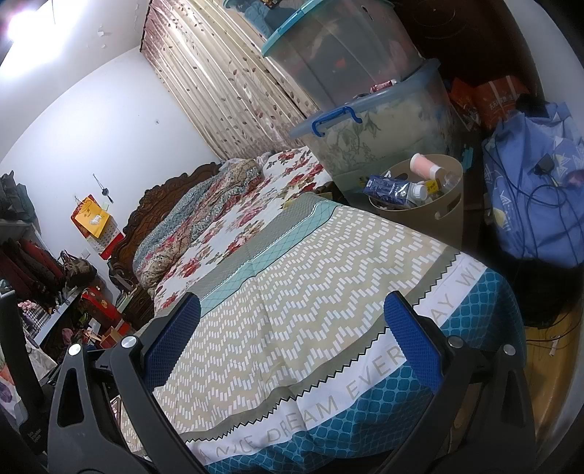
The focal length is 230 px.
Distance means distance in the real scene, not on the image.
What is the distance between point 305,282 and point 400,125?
42.4 cm

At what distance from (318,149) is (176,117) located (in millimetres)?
2426

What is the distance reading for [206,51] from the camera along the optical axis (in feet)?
4.334

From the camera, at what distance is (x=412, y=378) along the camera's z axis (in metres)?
0.149

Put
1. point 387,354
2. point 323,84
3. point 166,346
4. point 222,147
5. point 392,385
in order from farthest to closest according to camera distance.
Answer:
point 222,147 > point 323,84 > point 387,354 > point 392,385 > point 166,346

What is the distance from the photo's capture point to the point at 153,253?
1636 millimetres

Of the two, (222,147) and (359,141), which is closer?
(359,141)

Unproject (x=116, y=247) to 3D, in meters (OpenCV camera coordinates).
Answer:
(-1.872, 0.138, 1.884)

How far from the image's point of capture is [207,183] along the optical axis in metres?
2.207

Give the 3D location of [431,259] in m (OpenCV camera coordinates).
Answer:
(0.170, 0.029, 0.234)

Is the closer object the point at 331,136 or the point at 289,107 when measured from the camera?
the point at 331,136

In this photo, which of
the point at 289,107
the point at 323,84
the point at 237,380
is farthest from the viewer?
the point at 289,107

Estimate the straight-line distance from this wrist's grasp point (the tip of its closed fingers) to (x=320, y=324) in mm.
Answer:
164

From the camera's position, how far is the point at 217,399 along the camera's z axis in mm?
237

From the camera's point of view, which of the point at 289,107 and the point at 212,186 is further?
the point at 212,186

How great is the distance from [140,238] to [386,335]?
2.512 metres

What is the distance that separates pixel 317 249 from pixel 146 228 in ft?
7.590

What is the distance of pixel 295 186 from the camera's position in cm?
105.2

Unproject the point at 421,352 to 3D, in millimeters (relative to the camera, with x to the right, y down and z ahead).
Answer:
(50, 45, 68)

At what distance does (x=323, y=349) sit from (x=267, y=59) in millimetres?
1589

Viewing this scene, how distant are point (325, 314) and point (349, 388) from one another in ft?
0.368

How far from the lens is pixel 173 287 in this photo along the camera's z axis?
1.023 meters

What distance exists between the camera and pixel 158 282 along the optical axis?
1.349 metres

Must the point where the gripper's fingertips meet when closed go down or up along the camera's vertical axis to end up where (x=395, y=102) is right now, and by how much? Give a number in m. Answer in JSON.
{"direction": "up", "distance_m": 0.339}

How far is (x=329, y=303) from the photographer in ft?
0.949

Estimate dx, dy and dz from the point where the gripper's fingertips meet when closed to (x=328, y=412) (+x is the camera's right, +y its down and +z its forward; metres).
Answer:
(0.034, 0.133, 0.034)

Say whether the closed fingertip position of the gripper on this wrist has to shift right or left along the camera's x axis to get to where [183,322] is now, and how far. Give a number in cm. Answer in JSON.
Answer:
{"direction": "left", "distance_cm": 5.0}
